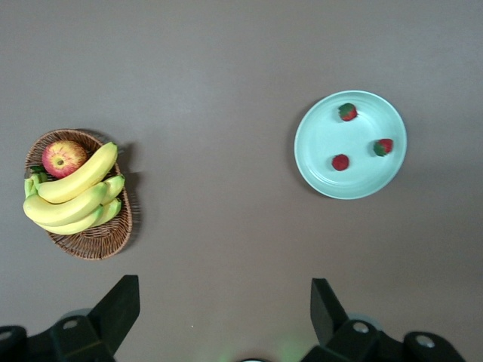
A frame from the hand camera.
[request] How do I reposition the tool tip sideways and up or down so it's aimed at the mint-green plate at [324, 137]? In centimeters, please.
[reply] 16.3 to the right, then 11.6 up
[request] What lateral offset do the fingertips have to make up to be aligned with the strawberry at [348, 112]? In centimeters, please.
[reply] 19.3 to the right
[request] What distance is the mint-green plate at [324, 137] from the camera at? In centimeters, please. Digits only.
[reply] 55.2
[request] Still short of the strawberry at [348, 112] after the jaws advance 50 cm straight ahead?
[reply] no
